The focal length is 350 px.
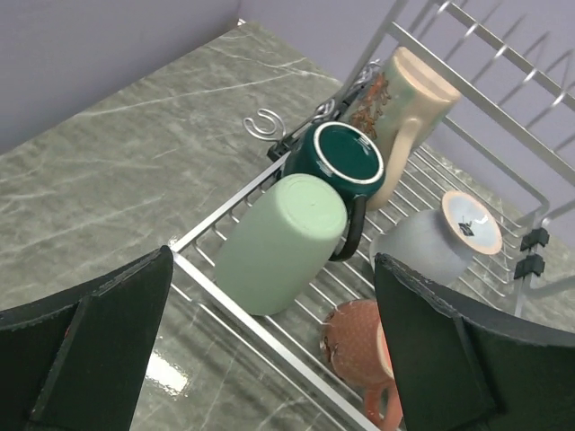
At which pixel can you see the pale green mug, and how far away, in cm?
(273, 247), 22.2 cm

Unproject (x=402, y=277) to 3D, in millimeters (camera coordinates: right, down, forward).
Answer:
(38, 19, 115)

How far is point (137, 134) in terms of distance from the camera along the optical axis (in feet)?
1.285

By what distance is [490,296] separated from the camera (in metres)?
0.468

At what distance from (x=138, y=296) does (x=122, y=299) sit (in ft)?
0.035

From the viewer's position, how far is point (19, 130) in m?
0.339

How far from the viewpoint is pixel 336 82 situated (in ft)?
1.959

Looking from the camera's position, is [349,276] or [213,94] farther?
[213,94]

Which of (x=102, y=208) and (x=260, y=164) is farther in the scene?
(x=260, y=164)

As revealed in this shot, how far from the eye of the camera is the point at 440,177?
0.568 meters

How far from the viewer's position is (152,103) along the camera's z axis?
1.387 feet

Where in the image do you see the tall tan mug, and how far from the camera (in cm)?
[410,109], 30.9 cm

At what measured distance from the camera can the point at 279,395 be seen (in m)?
0.304

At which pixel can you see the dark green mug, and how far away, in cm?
[346,155], 30.3 cm

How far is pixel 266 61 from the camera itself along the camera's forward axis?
55.3 cm

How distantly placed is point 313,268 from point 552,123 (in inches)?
19.02

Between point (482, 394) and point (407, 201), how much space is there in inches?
18.08

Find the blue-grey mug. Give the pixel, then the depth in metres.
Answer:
(421, 253), 0.316 metres

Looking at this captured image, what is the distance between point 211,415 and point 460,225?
10.34 inches

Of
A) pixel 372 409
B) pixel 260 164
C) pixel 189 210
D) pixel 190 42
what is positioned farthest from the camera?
pixel 190 42

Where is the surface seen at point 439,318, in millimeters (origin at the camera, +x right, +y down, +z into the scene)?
(37, 25, 85)

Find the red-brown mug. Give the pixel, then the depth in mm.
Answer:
(354, 345), 243 mm
